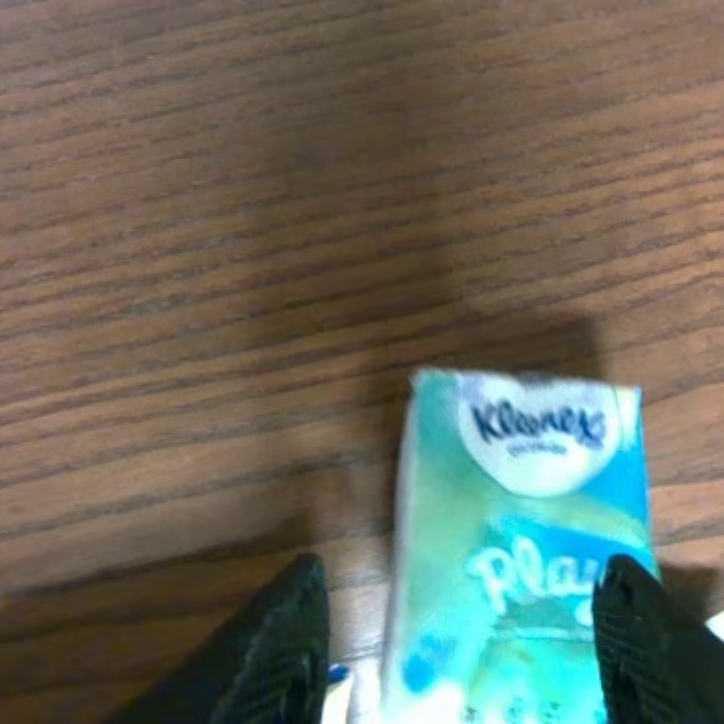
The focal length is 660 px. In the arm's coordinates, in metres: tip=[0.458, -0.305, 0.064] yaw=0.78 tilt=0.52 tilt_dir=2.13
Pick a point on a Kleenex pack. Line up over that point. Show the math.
Kleenex pack: pixel (521, 461)
Spot straight below the gripper: (433, 551)
Error right in the picture ≈ 0.018 m
Error up in the picture ≈ 0.016 m
Picture right, in the arm's axes = (cos(yaw), sin(yaw)) = (cos(0.78), sin(0.78)) = (0.711, 0.703)
Picture up, in the arm's axes = (-sin(yaw), cos(yaw)) = (-0.703, 0.711)
Move = error right · picture right + error up · picture up = 0.018 · (0.711, 0.703) + 0.016 · (-0.703, 0.711) = (0.002, 0.024) m
New position = tip + move = (0.458, -0.305) + (0.002, 0.024) = (0.460, -0.281) m
Distance to move = √(0.002² + 0.024²) = 0.024 m
Already lined up (within 0.02 m)? 0.024 ≥ 0.02, so no
